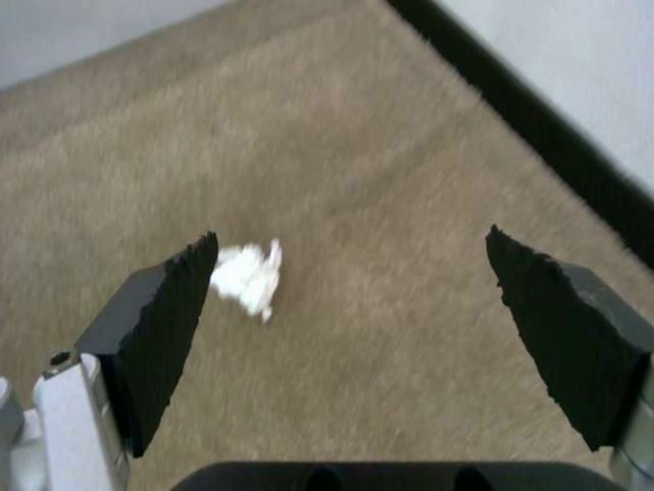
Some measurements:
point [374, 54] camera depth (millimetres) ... 533
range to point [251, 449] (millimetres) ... 296
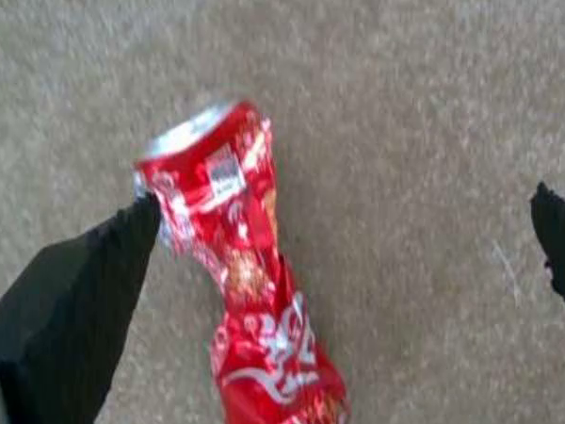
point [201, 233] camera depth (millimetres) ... 205
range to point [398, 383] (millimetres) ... 240
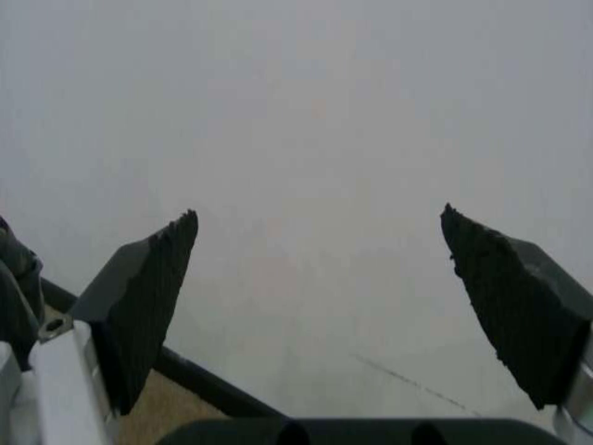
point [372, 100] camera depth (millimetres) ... 290
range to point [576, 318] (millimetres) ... 70
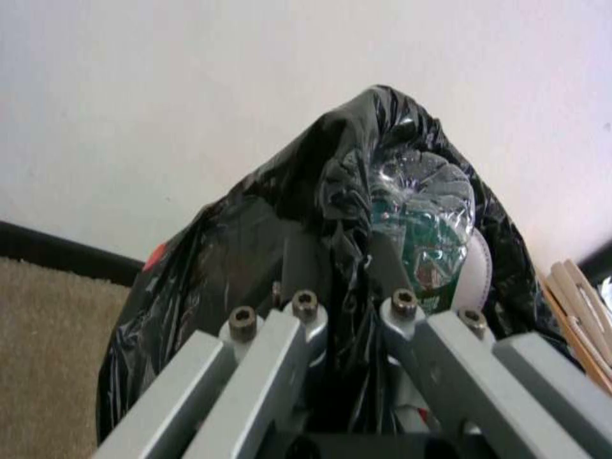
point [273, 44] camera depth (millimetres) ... 365
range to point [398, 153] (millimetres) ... 146
